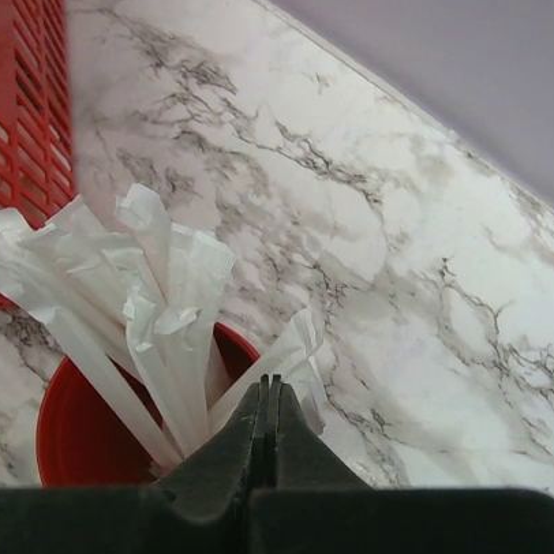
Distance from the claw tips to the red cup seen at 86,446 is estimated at 14 centimetres.
